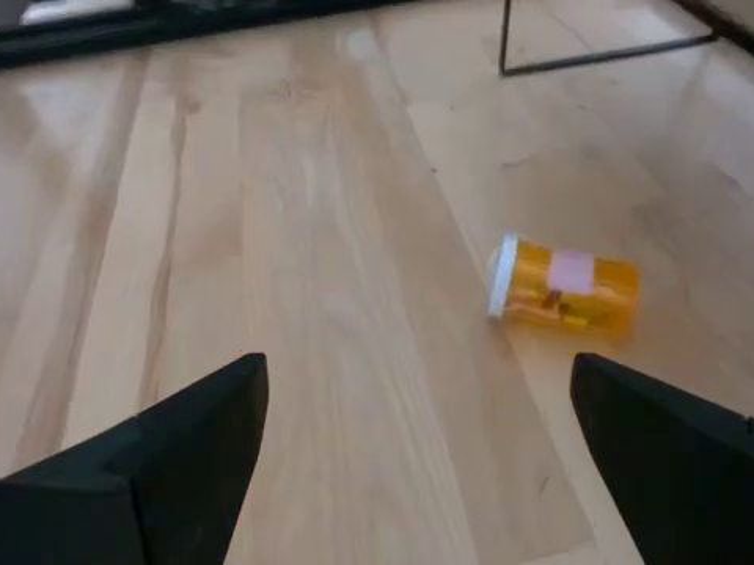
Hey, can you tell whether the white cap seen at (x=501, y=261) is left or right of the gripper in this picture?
right

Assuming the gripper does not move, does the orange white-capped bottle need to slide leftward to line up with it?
yes

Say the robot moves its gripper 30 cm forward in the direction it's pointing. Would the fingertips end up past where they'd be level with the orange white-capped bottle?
yes

